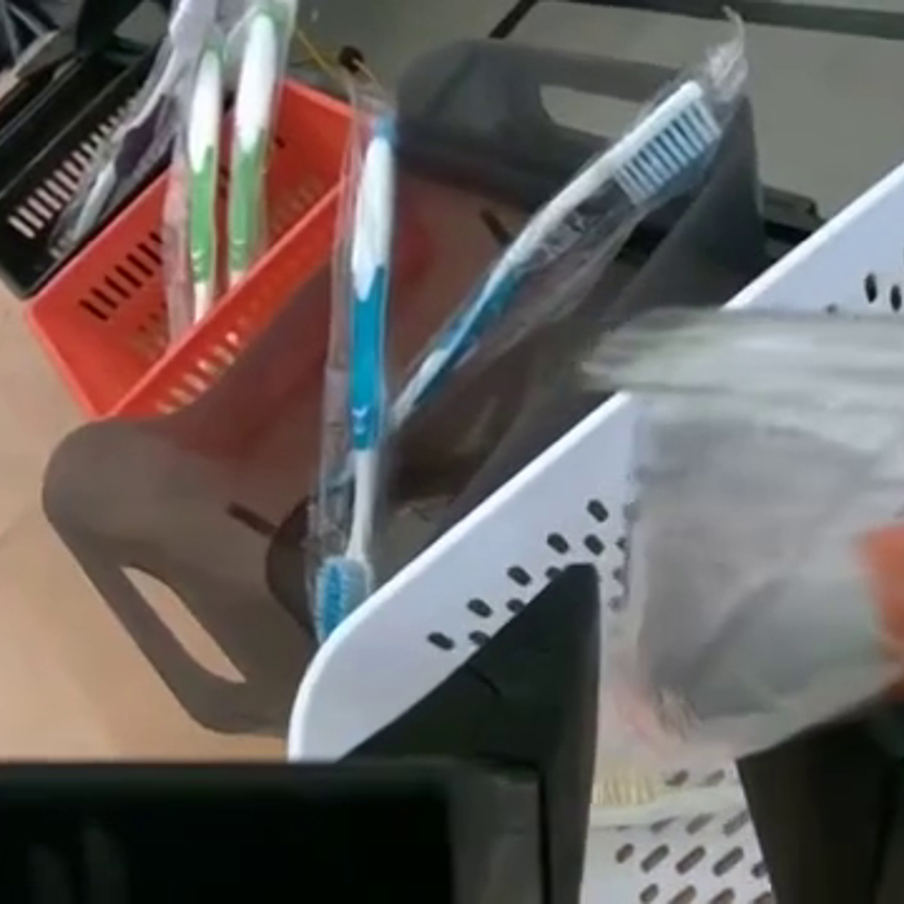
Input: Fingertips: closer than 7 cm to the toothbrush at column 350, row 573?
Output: No.
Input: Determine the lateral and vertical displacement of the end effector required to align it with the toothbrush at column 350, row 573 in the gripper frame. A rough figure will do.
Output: Left 8 cm; down 6 cm.
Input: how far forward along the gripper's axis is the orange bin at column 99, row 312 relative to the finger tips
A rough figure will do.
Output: 26 cm.
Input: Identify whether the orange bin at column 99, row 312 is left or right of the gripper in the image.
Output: Left.
